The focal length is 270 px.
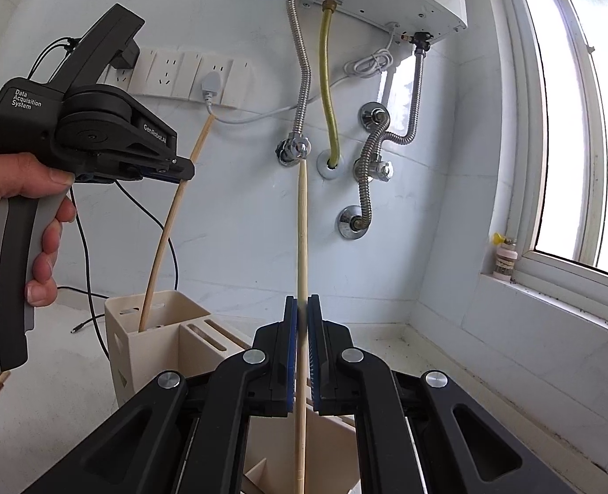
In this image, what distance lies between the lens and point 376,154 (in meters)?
0.431

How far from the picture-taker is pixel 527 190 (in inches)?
15.50

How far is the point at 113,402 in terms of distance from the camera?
228mm

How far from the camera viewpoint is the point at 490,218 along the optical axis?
16.63 inches

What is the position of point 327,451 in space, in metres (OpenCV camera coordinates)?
(0.013, 0.112, 0.117)

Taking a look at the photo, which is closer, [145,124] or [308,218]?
[145,124]

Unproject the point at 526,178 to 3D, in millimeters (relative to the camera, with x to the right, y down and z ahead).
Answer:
(446, -132, 393)

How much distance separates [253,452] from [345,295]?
1.329 feet

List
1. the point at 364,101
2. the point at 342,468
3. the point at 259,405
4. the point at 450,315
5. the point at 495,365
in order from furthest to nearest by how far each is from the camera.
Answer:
1. the point at 450,315
2. the point at 364,101
3. the point at 495,365
4. the point at 342,468
5. the point at 259,405

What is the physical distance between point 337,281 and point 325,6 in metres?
0.521

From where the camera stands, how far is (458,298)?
47.3cm

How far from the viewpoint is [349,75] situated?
0.404 metres

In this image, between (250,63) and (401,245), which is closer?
(250,63)

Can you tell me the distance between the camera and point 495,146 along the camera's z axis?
0.406 meters

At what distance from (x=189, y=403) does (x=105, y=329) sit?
436 millimetres

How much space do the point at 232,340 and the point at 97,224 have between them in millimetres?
374

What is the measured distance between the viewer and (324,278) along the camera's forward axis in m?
0.509

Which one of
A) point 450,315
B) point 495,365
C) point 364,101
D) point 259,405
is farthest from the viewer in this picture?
point 450,315

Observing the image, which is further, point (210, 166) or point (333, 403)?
point (210, 166)

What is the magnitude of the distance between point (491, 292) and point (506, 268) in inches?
2.17

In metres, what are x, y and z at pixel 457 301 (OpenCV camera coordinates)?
(0.307, 0.111, 0.475)

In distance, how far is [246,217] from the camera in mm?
443

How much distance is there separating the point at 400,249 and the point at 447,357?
0.248 m
